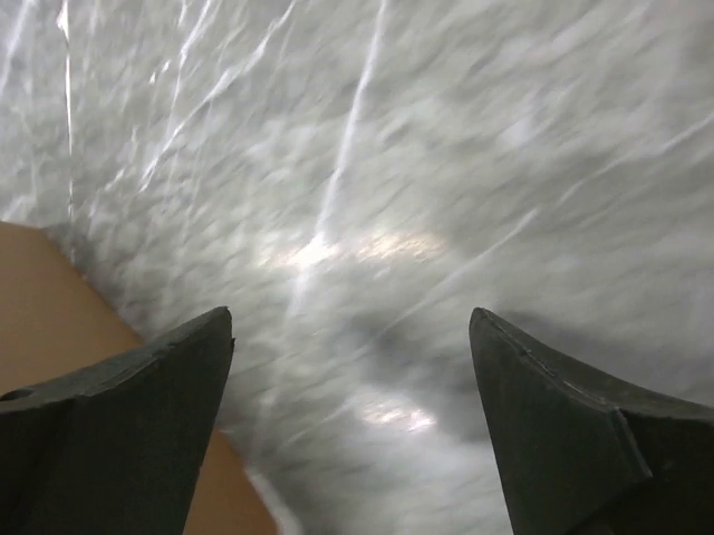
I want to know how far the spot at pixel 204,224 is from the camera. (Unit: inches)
8.6 in
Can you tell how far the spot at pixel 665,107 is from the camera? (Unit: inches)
5.7 in
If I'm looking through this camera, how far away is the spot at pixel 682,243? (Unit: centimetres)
14.3 cm
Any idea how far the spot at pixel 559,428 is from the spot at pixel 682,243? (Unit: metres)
0.100 m
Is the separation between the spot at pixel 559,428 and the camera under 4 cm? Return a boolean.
false
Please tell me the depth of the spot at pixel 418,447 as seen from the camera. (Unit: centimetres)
17.5 cm
